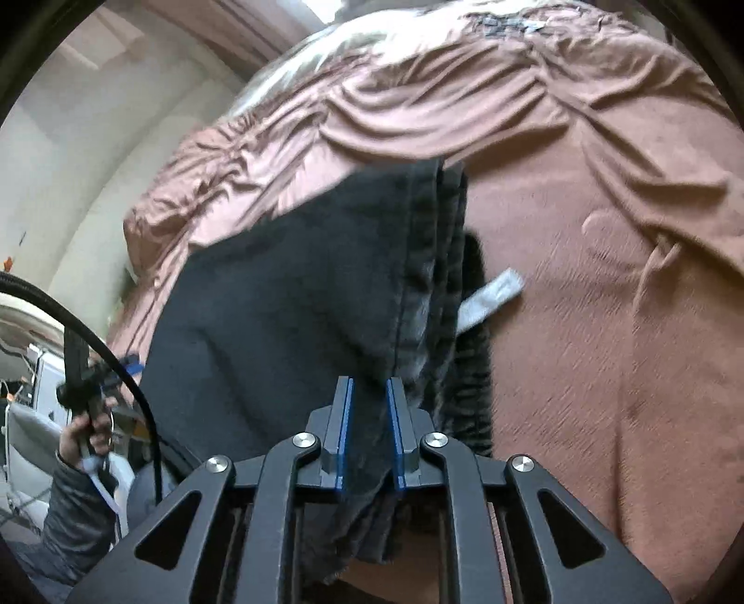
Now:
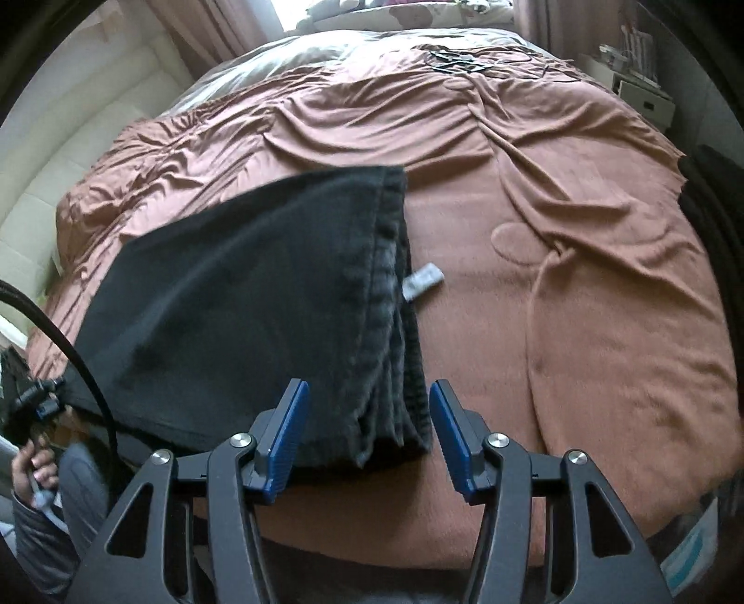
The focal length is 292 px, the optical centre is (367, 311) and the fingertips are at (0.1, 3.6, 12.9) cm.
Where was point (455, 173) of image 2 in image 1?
[530, 149]
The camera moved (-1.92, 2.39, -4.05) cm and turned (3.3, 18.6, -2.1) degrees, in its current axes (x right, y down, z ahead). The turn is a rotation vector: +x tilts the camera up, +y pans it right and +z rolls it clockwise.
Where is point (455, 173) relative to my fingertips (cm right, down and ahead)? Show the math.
In image 1: (530, 149)
Lens distortion: too large to triangulate
Depth ≈ 27.2 cm
Right of the camera ≈ 9.2 cm
Down from the camera ≈ -14.5 cm
From the fingertips = (right, down, depth) - fingertips = (9.2, -14.5, 27.2) - (0.1, 3.6, 12.9) = (9.1, -18.1, 14.3) cm
Between the fingers? no
